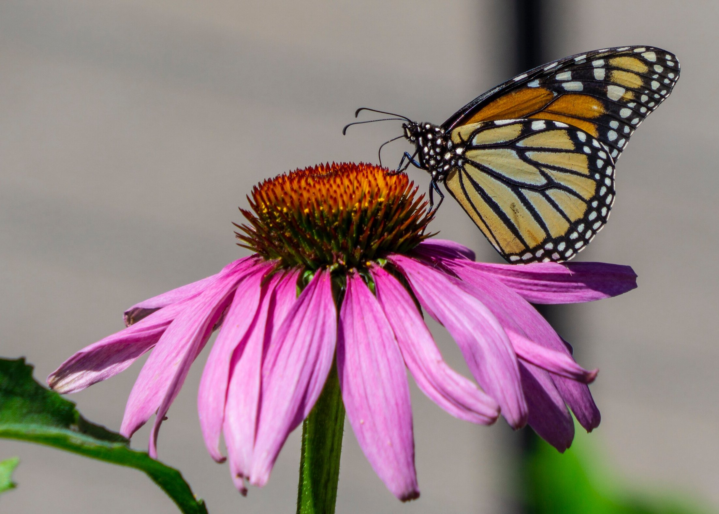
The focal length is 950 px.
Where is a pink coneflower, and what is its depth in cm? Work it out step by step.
Pixel: (349, 328)
Endpoints: (47, 380), (634, 285)
Span in the image = sqrt((634 - 47)**2 + (380 - 285)**2) = 595 px
Actual span ~ 10.0 cm
Depth = focal length * actual span / span in the image = 950 * 10.0 / 595 = 16.0 cm
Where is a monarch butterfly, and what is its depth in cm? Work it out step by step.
Pixel: (544, 149)
Endpoints: (432, 204), (676, 63)
Span in the image = sqrt((676 - 432)**2 + (204 - 63)**2) = 282 px
Actual span ~ 6.5 cm
Depth = focal length * actual span / span in the image = 950 * 6.5 / 282 = 21.9 cm
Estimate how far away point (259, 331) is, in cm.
15.4
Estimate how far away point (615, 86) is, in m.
0.22
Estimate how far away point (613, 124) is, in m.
0.22
